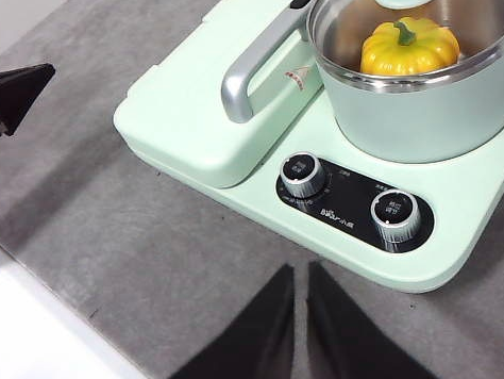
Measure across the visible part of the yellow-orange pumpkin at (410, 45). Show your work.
Physical size ≈ 7.5 cm
Edge pixels: (361, 49), (457, 42)
Apparent size = sqrt((457 - 361)^2 + (49 - 42)^2) = 96 px
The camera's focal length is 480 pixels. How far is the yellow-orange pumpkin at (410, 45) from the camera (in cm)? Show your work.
Depth = focal length * physical size / apparent size = 480 * 7.5 / 96 = 37.5 cm
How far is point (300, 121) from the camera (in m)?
0.438
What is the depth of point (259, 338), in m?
0.084
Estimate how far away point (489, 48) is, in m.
0.304
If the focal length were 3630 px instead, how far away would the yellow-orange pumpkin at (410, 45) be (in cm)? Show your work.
Depth = focal length * physical size / apparent size = 3630 * 7.5 / 96 = 283.6 cm
